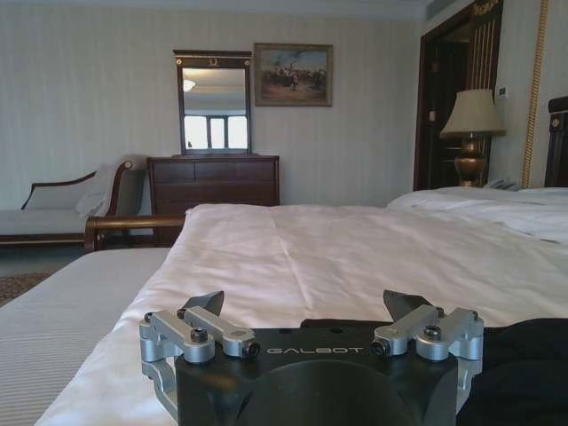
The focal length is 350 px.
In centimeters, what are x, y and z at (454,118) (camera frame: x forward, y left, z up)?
(250.8, -121.2, 71.6)

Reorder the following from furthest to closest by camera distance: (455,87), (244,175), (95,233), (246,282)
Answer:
(455,87) > (244,175) > (95,233) > (246,282)

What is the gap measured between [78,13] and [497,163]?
381.8 cm

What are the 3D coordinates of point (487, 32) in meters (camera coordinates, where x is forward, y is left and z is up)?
(2.656, -1.537, 1.418)

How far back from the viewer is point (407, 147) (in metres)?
3.84

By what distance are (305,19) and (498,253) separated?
10.990 feet

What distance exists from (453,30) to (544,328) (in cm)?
351.8

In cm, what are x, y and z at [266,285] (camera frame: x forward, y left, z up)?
(63.1, 3.5, -12.1)

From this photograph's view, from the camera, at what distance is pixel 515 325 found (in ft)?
1.50

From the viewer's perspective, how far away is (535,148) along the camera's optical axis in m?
2.27

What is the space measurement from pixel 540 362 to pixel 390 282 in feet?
1.01

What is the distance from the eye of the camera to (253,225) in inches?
45.27

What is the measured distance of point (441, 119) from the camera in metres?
3.63

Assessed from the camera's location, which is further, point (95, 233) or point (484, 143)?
point (484, 143)

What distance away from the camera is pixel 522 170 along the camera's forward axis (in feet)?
7.82

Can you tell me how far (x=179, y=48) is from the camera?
3342 mm

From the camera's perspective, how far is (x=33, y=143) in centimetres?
328.9

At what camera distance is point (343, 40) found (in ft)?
11.67

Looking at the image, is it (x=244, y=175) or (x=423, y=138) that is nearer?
(x=244, y=175)

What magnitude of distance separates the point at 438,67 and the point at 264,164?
208.5 centimetres

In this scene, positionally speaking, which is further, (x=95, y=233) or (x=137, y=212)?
(x=137, y=212)

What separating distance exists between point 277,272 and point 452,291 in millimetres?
325

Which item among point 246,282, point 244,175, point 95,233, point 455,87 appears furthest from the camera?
point 455,87
